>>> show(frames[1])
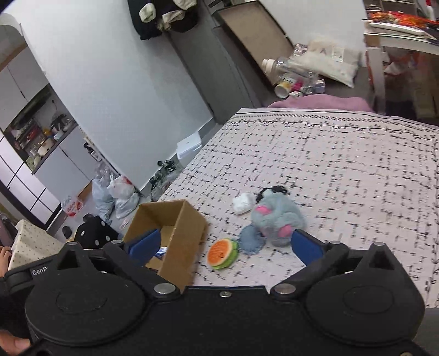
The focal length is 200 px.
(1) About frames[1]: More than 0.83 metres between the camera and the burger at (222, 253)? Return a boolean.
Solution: false
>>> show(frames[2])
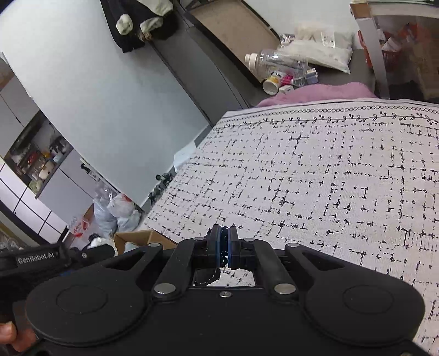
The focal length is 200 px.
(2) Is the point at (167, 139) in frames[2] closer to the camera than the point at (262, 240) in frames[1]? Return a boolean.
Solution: false
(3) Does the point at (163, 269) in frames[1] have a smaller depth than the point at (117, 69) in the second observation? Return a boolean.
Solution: true
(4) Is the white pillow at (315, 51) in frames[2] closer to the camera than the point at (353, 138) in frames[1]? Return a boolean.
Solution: false
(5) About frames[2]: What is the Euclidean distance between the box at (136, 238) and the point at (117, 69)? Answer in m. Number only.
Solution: 1.319
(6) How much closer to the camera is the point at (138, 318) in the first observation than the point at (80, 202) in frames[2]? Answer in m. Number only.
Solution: 1.990
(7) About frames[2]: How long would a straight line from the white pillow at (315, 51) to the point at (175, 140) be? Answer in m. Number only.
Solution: 1.214
